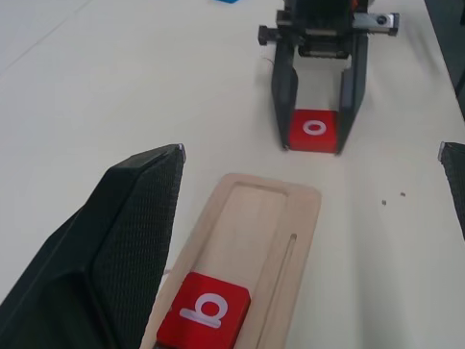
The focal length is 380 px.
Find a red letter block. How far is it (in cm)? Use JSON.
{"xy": [204, 319], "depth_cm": 15.2}
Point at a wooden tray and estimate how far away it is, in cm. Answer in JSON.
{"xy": [249, 240], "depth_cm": 19.4}
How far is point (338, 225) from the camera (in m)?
0.201
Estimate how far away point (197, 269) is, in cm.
18.2
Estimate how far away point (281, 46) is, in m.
0.252
